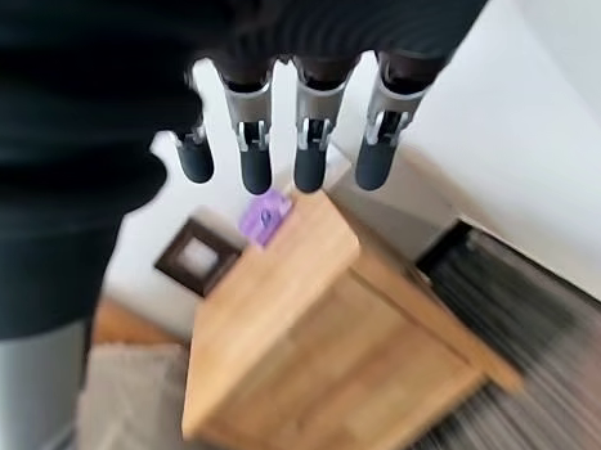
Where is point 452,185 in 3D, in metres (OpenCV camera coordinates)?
(0.254, -0.065, 0.726)

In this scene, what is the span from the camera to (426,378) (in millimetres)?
642

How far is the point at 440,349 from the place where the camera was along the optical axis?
62.1 cm

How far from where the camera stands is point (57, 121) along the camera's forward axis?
0.054 metres

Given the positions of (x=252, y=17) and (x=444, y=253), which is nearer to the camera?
(x=252, y=17)

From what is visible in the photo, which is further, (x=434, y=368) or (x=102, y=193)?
(x=434, y=368)

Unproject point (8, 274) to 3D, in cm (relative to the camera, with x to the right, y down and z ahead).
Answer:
(-4.7, 0.8, 6.2)

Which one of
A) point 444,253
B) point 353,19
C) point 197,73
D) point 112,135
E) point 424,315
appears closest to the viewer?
point 112,135

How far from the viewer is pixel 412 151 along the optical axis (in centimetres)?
73.4

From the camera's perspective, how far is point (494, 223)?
2.414ft

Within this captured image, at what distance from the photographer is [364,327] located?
1.885 ft

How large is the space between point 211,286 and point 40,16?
2.755ft

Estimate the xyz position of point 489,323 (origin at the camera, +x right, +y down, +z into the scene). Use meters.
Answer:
(0.345, 0.182, 0.786)

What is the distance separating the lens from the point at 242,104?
0.486 feet

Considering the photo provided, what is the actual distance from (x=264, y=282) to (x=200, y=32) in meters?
0.632

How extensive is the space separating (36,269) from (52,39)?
36mm

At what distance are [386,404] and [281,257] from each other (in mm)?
285

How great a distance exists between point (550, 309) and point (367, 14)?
0.775 m

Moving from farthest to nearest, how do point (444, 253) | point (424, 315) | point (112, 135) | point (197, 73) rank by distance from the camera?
point (444, 253) → point (197, 73) → point (424, 315) → point (112, 135)

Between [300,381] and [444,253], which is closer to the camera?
[300,381]

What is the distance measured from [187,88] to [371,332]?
552 millimetres

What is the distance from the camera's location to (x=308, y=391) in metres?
0.603

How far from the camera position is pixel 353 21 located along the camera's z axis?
8.2cm
